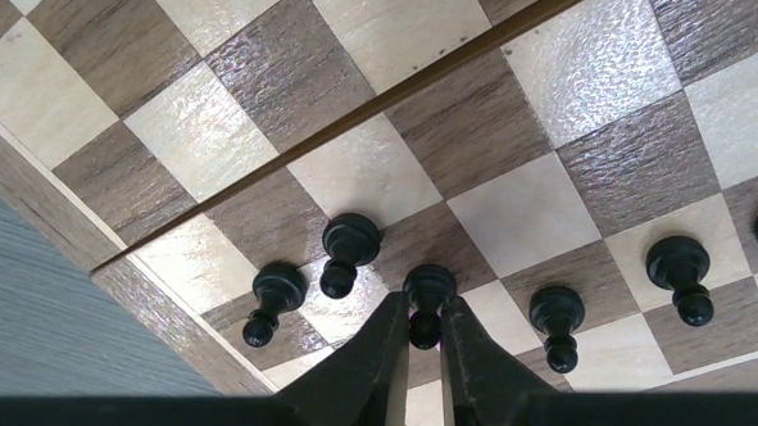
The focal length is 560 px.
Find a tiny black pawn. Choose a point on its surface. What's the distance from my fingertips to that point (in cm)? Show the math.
Where the fingertips would meet: pixel (421, 302), depth: about 14.9 cm
Tiny black pawn: pixel (278, 286), depth: about 15.8 cm
Forward = object depth - fingertip depth = 15.8 - 14.9 = 0.9 cm
Right of the fingertips: about -4.1 cm
Down from the fingertips: about -0.3 cm
Total distance = sqrt(forward^2 + right^2 + down^2) = sqrt(0.9^2 + (-4.1)^2 + (-0.3)^2) = 4.2 cm
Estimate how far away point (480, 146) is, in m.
0.13
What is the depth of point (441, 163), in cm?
13.7
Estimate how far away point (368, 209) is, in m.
0.15
